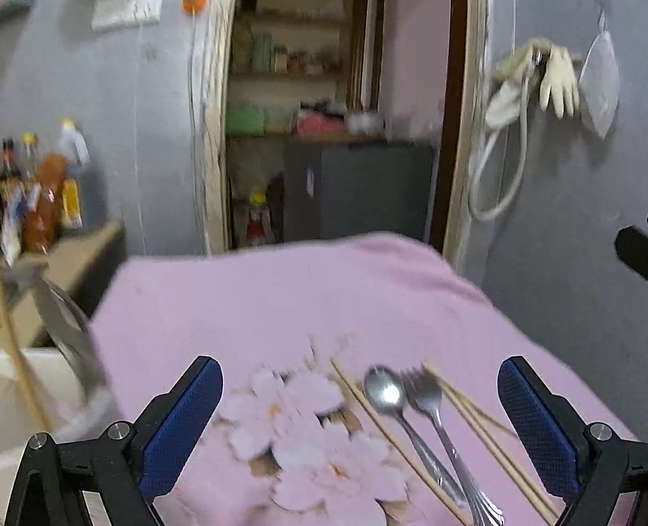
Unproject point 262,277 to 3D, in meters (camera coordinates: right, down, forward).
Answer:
(-0.080, 0.019, 0.432)

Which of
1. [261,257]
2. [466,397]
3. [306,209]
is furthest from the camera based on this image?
[306,209]

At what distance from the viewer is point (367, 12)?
1639mm

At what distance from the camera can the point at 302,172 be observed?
4.366 feet

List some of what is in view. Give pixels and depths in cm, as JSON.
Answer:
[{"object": "fork", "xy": [436, 420], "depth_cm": 23.0}, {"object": "pink cloth", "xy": [300, 300], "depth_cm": 38.6}, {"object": "spoon", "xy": [398, 414], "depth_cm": 24.0}]

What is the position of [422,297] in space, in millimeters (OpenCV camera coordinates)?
(122, 42, 399)

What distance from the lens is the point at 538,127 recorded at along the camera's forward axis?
737 millimetres

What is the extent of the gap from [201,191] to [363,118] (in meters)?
0.993

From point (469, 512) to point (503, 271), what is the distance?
3.100 feet

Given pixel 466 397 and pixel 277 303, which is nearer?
pixel 466 397

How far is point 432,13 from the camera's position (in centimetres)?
112.9

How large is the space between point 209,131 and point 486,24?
33.20 inches

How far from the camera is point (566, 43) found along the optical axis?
56.1 cm

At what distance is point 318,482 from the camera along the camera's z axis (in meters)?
0.180

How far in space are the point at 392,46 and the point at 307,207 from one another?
1.073m

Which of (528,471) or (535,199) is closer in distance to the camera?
(528,471)

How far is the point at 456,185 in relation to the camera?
3.113 ft

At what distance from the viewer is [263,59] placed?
1716 mm
